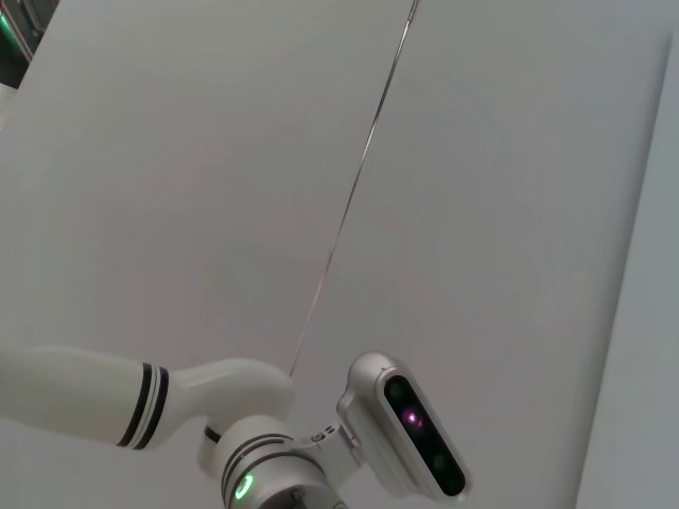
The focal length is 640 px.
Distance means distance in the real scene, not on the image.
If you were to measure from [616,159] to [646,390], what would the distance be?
0.971 ft

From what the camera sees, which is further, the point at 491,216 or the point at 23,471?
the point at 491,216

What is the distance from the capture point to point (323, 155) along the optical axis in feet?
2.395

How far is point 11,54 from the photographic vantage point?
3.861m

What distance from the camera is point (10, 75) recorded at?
3.841 meters

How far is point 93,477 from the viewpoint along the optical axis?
62.6 centimetres

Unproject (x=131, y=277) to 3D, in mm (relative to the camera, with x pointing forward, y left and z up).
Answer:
(667, 223, -21)

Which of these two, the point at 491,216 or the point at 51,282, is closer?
the point at 51,282

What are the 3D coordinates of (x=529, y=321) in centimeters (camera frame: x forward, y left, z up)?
(74.7, -21.2, -7.6)

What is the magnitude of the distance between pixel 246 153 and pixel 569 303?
0.413 m

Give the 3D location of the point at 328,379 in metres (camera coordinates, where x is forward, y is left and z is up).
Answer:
(0.689, 0.020, -0.132)

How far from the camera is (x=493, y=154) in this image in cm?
77.4

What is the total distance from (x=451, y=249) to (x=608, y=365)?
0.224 m

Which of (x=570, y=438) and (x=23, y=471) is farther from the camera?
(x=570, y=438)

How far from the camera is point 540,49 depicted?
810 mm

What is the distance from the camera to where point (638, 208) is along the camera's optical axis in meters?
0.797

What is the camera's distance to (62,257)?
2.155ft

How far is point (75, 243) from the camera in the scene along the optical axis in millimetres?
662

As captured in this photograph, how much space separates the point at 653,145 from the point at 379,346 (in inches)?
16.99

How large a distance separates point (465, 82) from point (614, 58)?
0.686 feet

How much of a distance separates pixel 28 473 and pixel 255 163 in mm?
381
